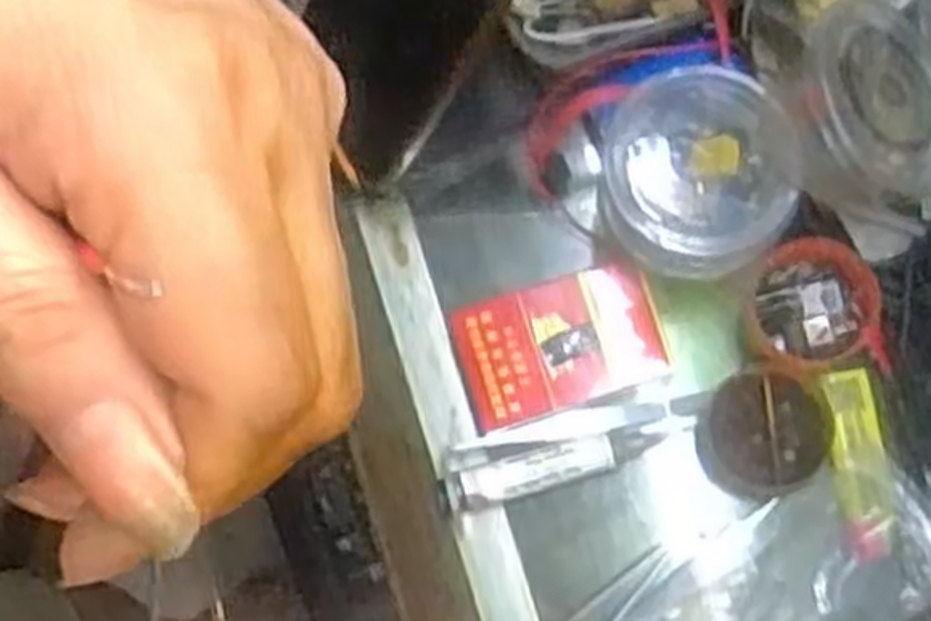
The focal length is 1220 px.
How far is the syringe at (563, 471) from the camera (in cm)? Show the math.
Edge pixels: (444, 501), (663, 435)
True size ≈ 9.8 cm
Apparent size = √((663 - 444)² + (501 - 435)²) = 229 px
Depth = focal length · true size / apparent size = 1220 · 9.8 / 229 = 52.2 cm
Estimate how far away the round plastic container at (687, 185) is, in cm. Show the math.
Edge pixels: (699, 65), (699, 281)
True size ≈ 8.7 cm
Apparent size = 281 - 65 = 216 px
Depth = focal length · true size / apparent size = 1220 · 8.7 / 216 = 49.1 cm
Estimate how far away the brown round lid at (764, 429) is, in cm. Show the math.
Edge pixels: (695, 436), (833, 436)
True size ≈ 5.9 cm
Apparent size = 833 - 695 = 138 px
Depth = focal length · true size / apparent size = 1220 · 5.9 / 138 = 52.2 cm
